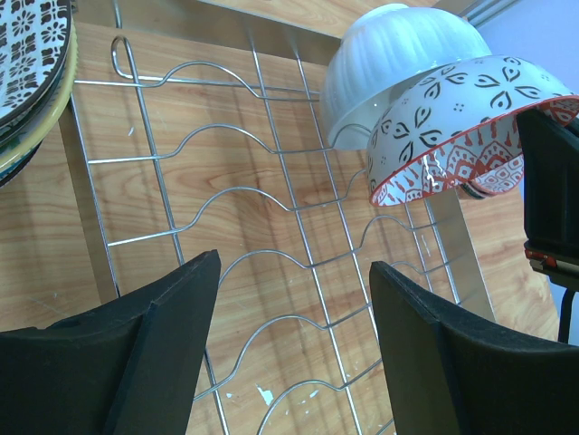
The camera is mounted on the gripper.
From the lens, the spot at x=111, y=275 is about 19.2 centimeters away.
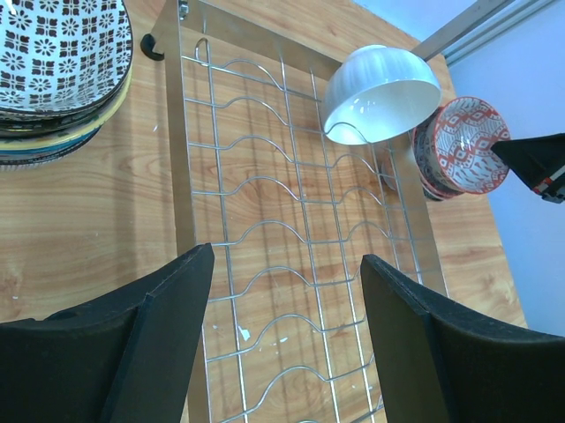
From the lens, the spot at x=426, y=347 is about 7.7 centimeters away.
